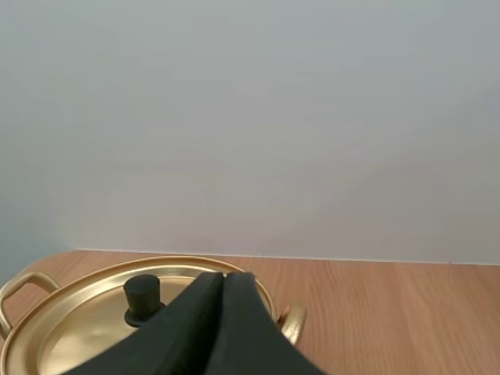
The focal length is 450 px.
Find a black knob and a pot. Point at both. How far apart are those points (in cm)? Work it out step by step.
Black knob: pixel (142, 295), depth ≈ 28.1 cm
Pot: pixel (12, 355), depth ≈ 26.4 cm
Difference across the image ≈ 8.0 cm
Depth difference = 28.1 − 26.4 = 1.7 cm
Straight-line distance = √(difference across the image² + depth difference²) = √(8.0² + 1.7²) = 8.2 cm
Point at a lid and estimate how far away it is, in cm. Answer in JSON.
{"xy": [84, 323], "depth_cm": 29.8}
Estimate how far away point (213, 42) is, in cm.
43.9
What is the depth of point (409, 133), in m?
0.453
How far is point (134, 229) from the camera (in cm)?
53.3
